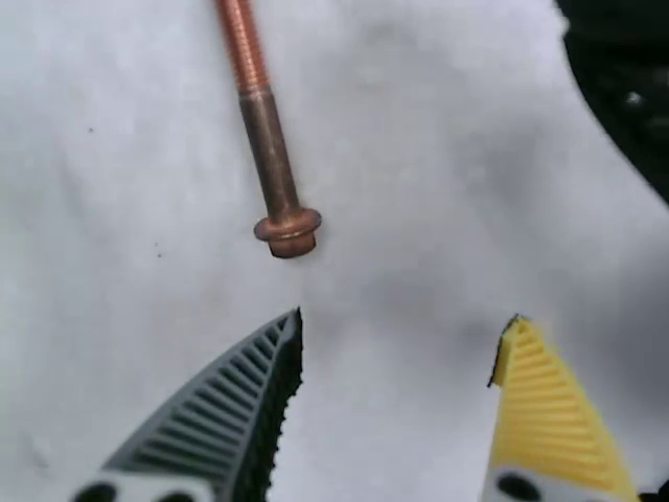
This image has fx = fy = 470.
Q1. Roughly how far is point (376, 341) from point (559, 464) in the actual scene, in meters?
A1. 0.101 m or so.

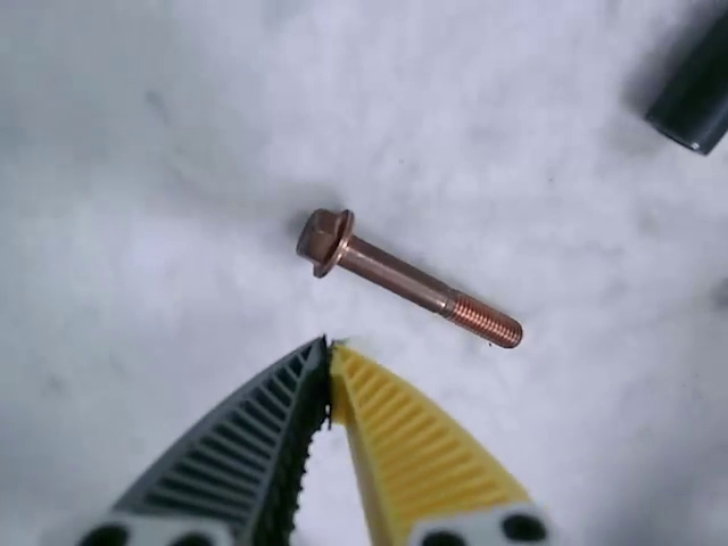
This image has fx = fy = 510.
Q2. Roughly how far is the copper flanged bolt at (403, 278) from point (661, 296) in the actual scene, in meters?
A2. 0.083 m or so.

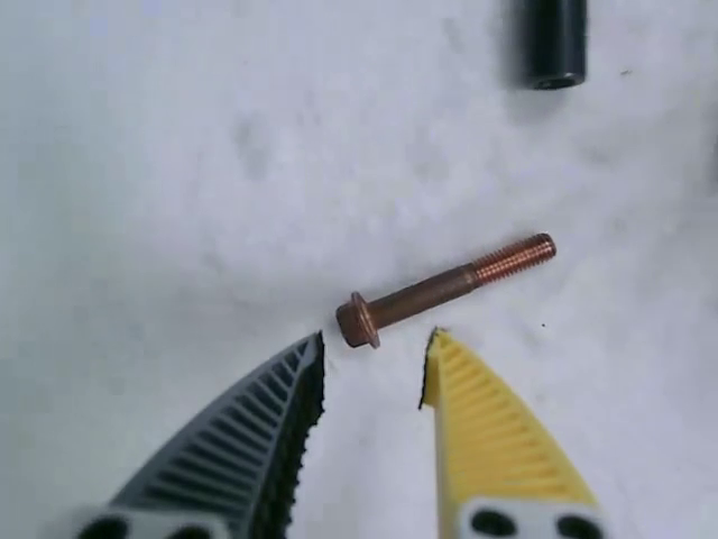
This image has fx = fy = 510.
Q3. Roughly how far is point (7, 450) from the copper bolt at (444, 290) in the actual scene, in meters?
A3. 0.190 m or so.

